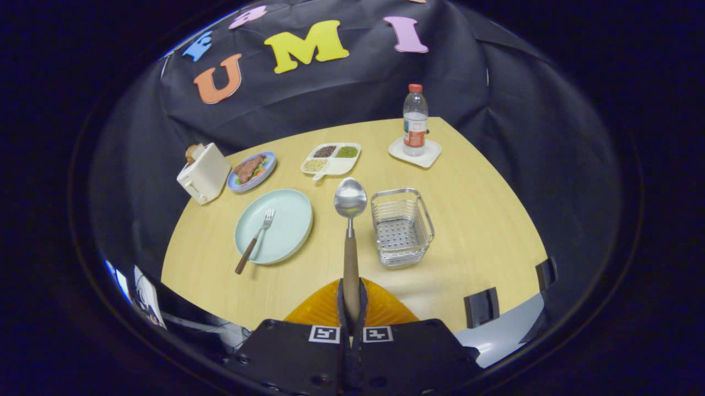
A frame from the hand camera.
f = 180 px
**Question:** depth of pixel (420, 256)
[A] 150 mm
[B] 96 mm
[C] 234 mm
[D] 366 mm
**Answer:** C

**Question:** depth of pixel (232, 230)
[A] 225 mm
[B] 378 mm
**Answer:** B

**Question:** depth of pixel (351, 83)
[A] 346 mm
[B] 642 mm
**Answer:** B

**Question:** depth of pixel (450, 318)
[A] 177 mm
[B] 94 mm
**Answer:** A

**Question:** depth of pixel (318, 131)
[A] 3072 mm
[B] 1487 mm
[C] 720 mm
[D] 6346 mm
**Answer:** C

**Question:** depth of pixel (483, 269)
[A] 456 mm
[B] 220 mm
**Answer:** B

